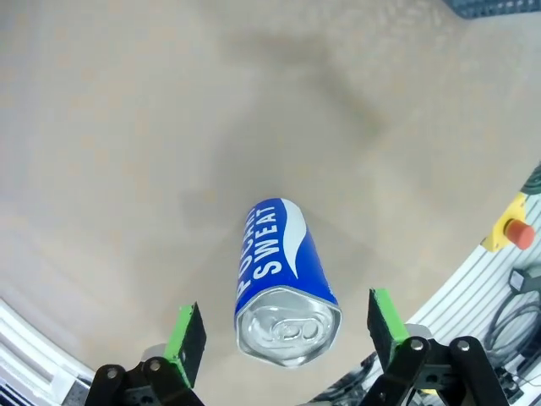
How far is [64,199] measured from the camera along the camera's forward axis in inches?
9.51

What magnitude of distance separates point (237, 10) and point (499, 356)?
2.795 feet

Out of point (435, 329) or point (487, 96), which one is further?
point (435, 329)

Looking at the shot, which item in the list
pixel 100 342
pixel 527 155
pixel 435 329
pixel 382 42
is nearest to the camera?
pixel 382 42

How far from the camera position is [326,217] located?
259 mm

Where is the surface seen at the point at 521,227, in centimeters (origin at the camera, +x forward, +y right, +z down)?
(32.8, 35.2, 2.7)

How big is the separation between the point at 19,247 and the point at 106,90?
0.205 m

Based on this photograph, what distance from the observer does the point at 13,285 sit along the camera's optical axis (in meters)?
0.273

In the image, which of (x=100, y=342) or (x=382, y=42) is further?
(x=100, y=342)

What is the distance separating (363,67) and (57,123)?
0.863 feet

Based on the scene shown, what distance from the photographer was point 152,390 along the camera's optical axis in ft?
0.269

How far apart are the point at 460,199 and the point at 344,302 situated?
0.505 ft

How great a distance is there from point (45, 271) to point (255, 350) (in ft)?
0.891

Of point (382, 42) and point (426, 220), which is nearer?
point (382, 42)

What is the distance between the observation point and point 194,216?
9.98 inches

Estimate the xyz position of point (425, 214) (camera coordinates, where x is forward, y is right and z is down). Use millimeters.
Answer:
(262, 144, 6)

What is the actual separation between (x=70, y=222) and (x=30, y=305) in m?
0.156

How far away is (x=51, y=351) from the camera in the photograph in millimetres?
299

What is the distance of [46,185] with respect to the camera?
0.774 feet

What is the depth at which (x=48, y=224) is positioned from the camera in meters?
0.249

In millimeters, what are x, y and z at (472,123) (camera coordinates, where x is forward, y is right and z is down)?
(233, 185, -78)

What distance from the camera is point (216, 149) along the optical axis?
23.5cm

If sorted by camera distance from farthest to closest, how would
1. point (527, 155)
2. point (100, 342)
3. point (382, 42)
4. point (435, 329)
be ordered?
point (435, 329)
point (100, 342)
point (527, 155)
point (382, 42)
